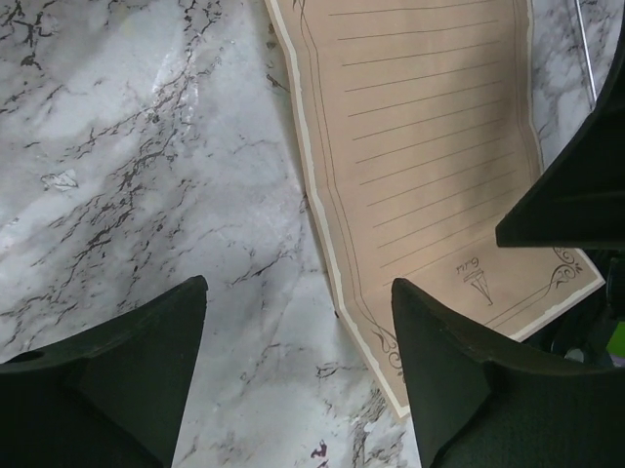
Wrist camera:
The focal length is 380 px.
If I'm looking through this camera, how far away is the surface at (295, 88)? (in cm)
18.5 cm
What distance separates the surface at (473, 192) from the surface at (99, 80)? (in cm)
21.6 cm
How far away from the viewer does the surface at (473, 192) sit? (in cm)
25.0 cm
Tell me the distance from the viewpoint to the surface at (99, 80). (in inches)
5.8 in
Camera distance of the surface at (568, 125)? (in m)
0.295 m
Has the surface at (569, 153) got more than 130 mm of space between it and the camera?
yep
